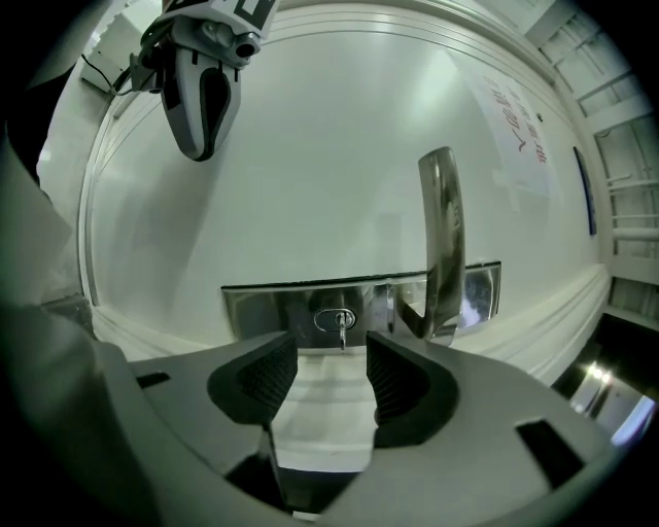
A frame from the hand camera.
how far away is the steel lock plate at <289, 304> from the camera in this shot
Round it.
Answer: 15 centimetres
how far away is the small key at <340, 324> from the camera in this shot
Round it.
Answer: 14 centimetres
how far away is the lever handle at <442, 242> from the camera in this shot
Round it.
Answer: 8 centimetres
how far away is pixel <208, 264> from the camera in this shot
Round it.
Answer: 16 centimetres
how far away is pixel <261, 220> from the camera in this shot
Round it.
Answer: 15 centimetres
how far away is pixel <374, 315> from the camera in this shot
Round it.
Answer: 14 centimetres
